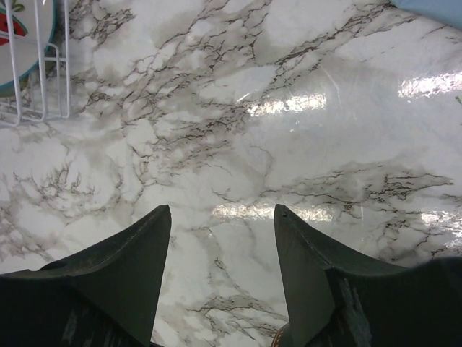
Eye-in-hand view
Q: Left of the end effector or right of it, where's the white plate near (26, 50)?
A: left
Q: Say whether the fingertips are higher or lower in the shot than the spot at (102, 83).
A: lower
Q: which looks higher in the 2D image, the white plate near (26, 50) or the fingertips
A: the white plate near (26, 50)
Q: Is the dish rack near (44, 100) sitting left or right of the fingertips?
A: left
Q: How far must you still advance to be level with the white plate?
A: 9.2 in
